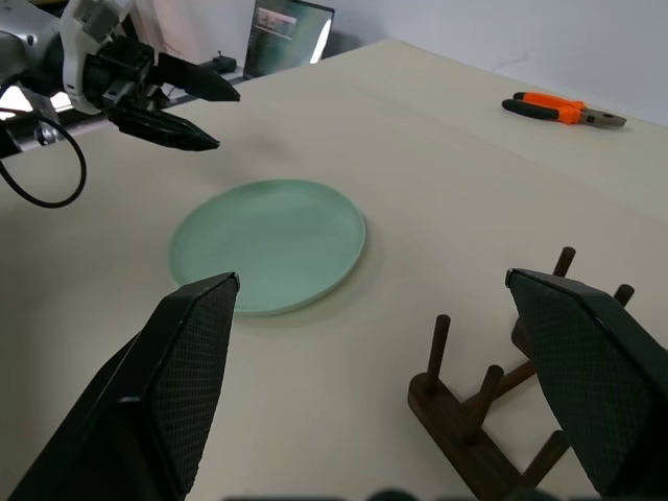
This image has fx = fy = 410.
Question: Between the point at 615,455 and the point at 365,36, how far is it? Report lengths in millimetres. Roughly is fine.
Answer: about 939 millimeters

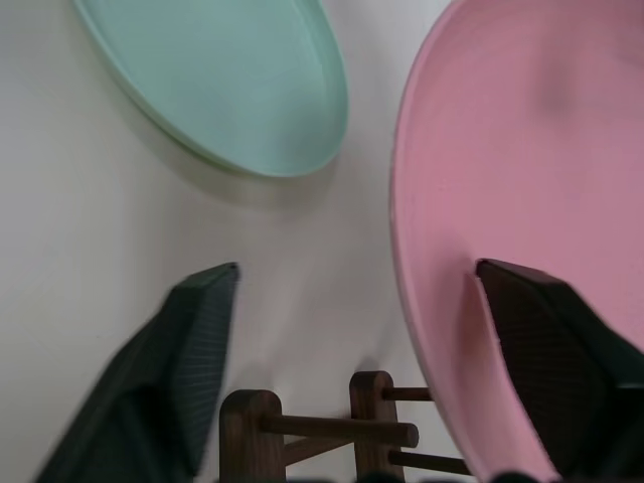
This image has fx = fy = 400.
Question: Between the point at 377,447 and the point at 361,416, how far is it? Report lengths in millimetres. Roughly is fine.
Answer: about 19 millimeters

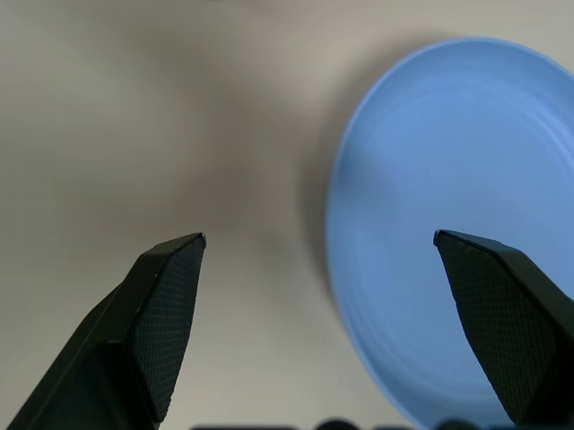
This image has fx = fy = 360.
Question: Between the point at 257,160 and the point at 184,181, how far is it? Report lengths in millimetres. Roughly is fine.
Answer: about 33 millimeters

